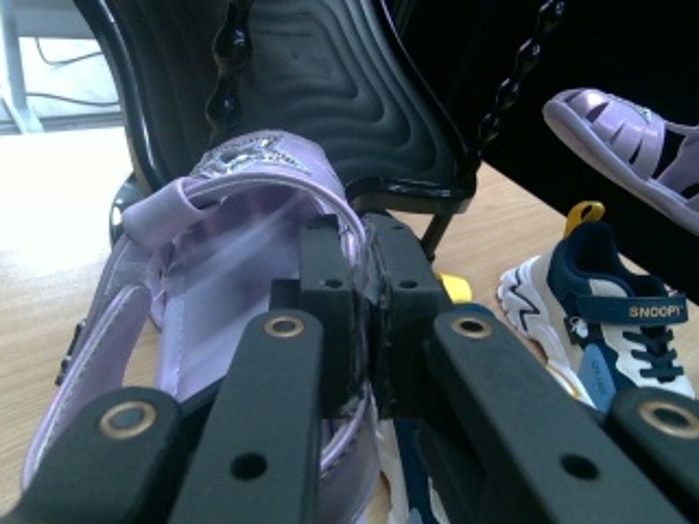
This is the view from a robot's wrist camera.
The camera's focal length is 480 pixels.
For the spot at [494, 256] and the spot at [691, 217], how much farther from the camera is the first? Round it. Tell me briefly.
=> Measured from the camera, the spot at [494, 256] sits behind the spot at [691, 217] by 17 cm.
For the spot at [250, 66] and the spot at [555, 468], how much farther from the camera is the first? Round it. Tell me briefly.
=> Measured from the camera, the spot at [250, 66] sits behind the spot at [555, 468] by 28 cm.
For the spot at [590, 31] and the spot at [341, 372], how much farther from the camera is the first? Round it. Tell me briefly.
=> Measured from the camera, the spot at [590, 31] sits behind the spot at [341, 372] by 114 cm.
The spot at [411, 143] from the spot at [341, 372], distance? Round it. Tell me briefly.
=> The spot at [341, 372] lies at a distance from the spot at [411, 143] of about 33 cm.
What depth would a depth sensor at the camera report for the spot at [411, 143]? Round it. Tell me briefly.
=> The distance between the lens and the spot at [411, 143] is 39 cm.
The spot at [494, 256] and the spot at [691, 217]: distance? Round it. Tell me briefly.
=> From the spot at [494, 256] to the spot at [691, 217] it is 20 cm.
